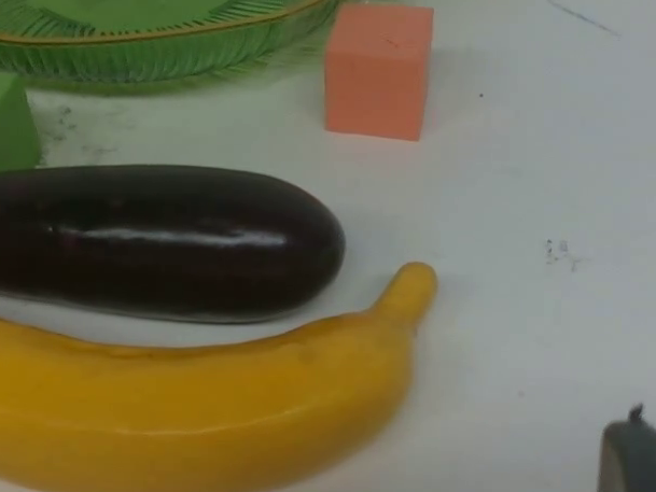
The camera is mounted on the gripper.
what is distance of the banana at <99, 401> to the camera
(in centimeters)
23.3 centimeters, roughly.

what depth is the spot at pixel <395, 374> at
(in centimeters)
Depth: 24.4 centimeters.

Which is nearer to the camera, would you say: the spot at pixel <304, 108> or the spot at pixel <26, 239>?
That's the spot at pixel <26, 239>.

